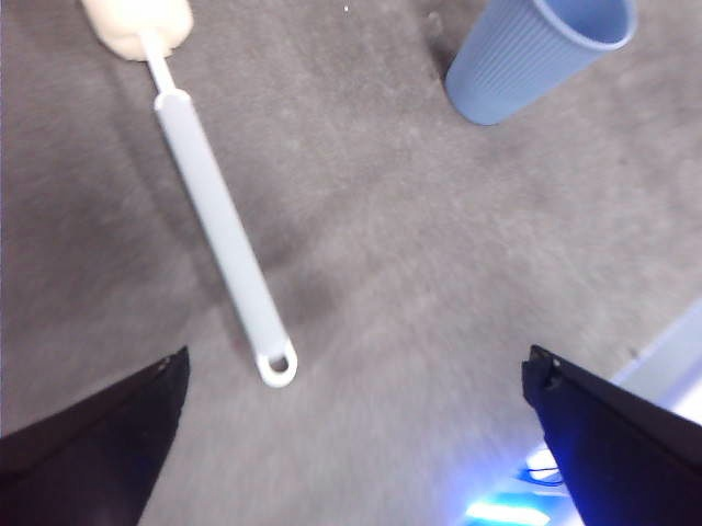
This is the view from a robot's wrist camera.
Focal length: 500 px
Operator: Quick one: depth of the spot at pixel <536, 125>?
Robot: 0.40 metres
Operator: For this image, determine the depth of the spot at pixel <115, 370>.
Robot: 0.24 metres
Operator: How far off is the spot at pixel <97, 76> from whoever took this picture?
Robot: 0.29 metres
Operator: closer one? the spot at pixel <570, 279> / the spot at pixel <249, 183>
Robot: The spot at pixel <249, 183>
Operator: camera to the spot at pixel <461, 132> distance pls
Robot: 0.37 metres
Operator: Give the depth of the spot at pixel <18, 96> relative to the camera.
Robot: 0.27 metres
